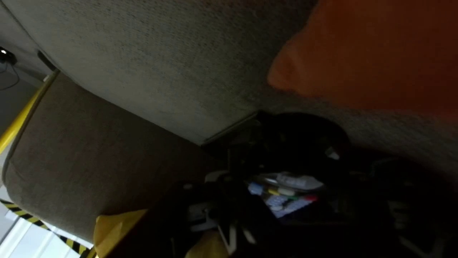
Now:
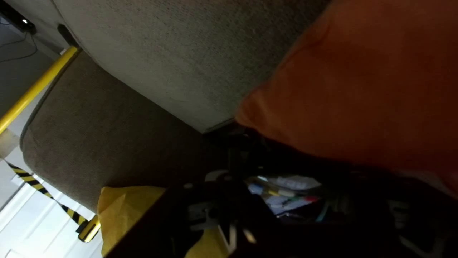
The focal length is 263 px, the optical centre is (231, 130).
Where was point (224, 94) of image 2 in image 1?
[221, 99]
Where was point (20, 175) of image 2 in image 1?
[13, 210]
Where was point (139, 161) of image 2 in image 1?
[135, 183]
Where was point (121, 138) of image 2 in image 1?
[112, 161]
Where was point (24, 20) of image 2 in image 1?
[3, 51]
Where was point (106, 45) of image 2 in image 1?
[81, 60]
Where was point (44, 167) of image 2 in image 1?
[31, 201]
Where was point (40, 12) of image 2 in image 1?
[17, 40]
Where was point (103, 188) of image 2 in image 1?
[98, 217]
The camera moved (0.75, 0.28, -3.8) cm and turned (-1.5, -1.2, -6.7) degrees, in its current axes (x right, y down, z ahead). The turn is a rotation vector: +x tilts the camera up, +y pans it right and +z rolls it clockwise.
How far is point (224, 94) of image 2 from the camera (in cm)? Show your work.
Same point in image 1: (221, 99)
Lens distortion: small
Without the rotation = (221, 99) rotated by (1.5, 1.2, 6.7) degrees = (231, 91)
Parallax in x = 231 − 224 = 7 px, too small to triangulate
Depth by eye ≈ 28.5 cm
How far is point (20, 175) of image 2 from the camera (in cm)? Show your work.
Same point in image 1: (13, 210)
Lens distortion: small
Without the rotation = (13, 210) rotated by (1.5, 1.2, 6.7) degrees = (16, 176)
Parallax in x = 16 − 20 = -4 px, too small to triangulate
Depth by eye ≈ 199.3 cm
